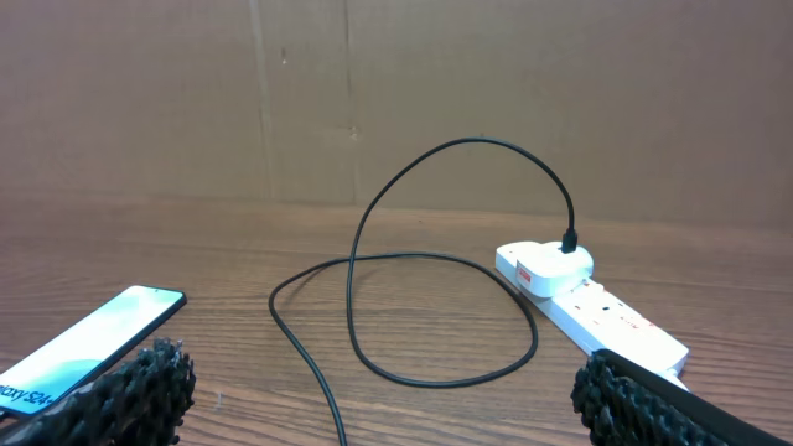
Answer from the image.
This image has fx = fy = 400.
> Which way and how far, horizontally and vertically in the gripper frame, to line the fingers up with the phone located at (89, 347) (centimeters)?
left: 27; down: 18
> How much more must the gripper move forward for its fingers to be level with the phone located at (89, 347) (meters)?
0.20
